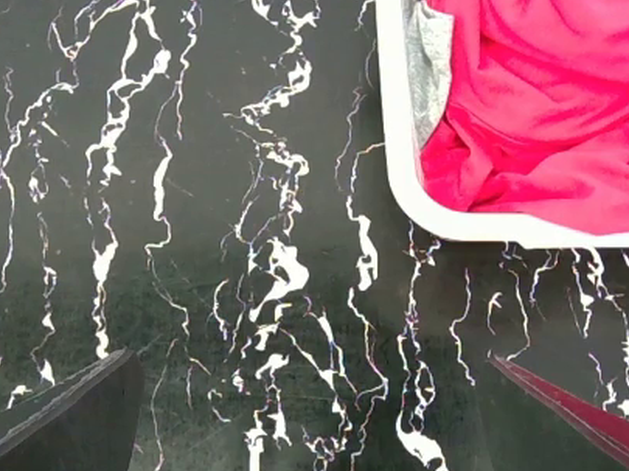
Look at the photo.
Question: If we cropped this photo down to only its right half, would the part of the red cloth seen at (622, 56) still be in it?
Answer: Yes.

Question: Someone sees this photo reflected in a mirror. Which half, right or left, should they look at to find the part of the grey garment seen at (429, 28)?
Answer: Left.

